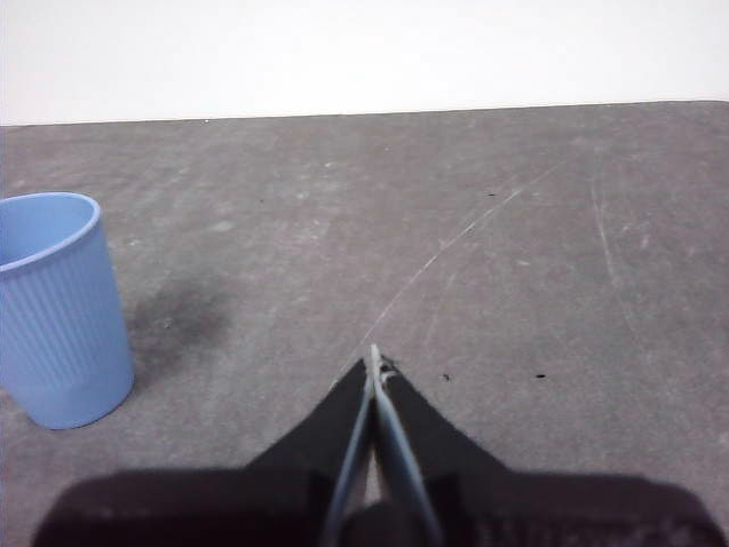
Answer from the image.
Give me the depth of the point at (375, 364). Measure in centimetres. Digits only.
12.4
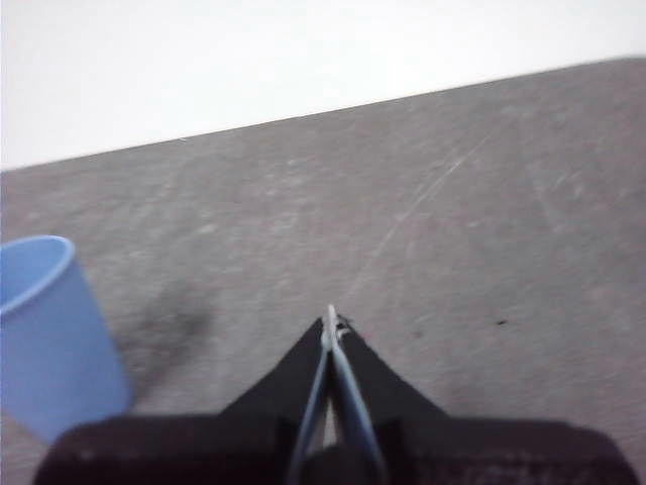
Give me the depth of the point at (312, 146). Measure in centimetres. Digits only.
60.6
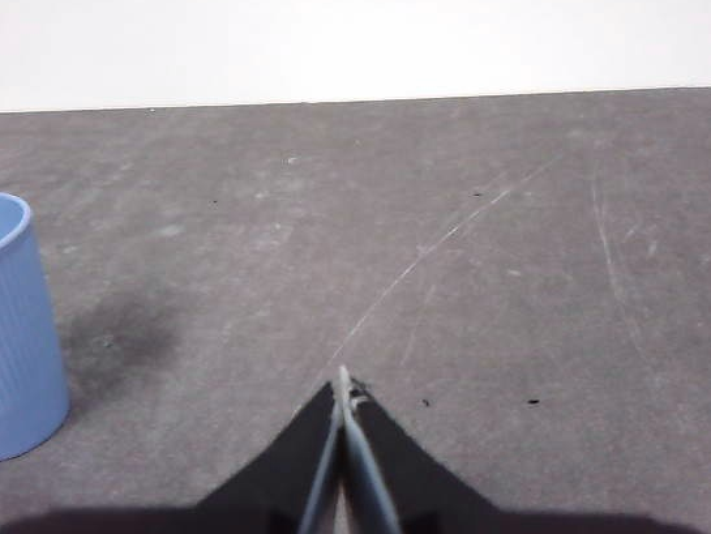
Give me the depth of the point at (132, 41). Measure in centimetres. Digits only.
68.7
